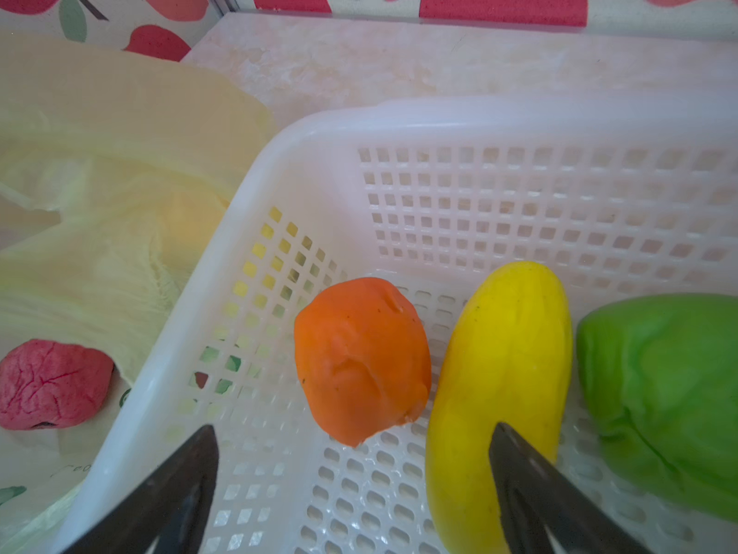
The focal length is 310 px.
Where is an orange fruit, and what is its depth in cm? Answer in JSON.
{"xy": [360, 354], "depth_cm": 12.7}
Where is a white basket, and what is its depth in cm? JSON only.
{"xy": [528, 125], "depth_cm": 12.8}
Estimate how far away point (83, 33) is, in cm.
46.8
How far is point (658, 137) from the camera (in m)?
0.115
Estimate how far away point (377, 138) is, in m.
0.155
